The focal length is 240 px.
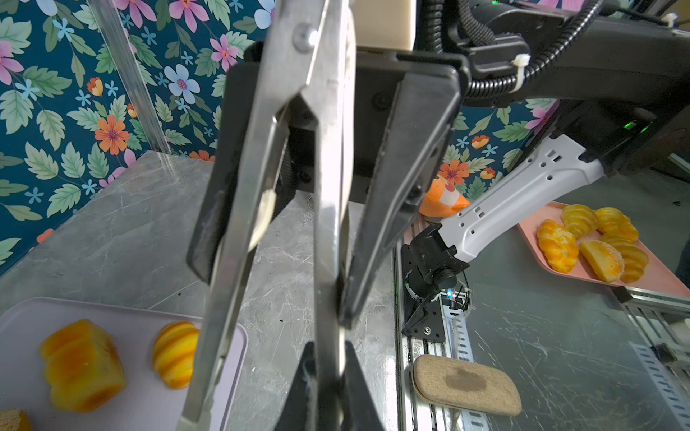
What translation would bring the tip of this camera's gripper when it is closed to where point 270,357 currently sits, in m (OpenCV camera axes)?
(-0.098, 0.162, 0.299)

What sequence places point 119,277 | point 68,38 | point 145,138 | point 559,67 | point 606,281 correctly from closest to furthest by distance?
point 559,67 → point 119,277 → point 68,38 → point 606,281 → point 145,138

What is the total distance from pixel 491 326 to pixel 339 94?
0.557m

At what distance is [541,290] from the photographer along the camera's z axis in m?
0.536

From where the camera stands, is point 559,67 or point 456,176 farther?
point 456,176

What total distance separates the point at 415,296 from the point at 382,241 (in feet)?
1.490

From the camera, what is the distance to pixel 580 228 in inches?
24.73

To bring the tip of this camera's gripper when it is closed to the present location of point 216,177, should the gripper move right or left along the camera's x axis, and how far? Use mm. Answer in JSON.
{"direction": "left", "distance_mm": 39}

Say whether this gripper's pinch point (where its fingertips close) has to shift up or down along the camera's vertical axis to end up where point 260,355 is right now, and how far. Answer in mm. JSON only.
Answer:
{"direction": "down", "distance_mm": 158}

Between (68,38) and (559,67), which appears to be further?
(68,38)

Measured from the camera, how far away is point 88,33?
507 millimetres

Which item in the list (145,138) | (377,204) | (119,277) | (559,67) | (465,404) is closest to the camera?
(377,204)

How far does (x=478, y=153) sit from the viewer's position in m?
0.609

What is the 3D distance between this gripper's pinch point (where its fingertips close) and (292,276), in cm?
41.0

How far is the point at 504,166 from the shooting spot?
62.1 centimetres

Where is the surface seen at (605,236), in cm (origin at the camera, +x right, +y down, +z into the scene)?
(72.1, 4.6, 63.2)

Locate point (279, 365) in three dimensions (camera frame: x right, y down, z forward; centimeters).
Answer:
(-8.3, 22.2, 38.7)

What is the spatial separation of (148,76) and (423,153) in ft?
2.607

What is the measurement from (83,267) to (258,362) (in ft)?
1.234

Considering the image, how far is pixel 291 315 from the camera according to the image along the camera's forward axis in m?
0.442

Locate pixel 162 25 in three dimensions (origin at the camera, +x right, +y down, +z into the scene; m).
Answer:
(-0.369, -0.396, 0.530)

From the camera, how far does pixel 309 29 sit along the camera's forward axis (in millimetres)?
67

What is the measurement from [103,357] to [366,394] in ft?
1.360

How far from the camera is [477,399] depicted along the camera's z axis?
357 millimetres

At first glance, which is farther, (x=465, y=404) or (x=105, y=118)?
(x=105, y=118)

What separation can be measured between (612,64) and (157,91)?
83.7 centimetres

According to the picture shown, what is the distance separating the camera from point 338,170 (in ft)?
0.233
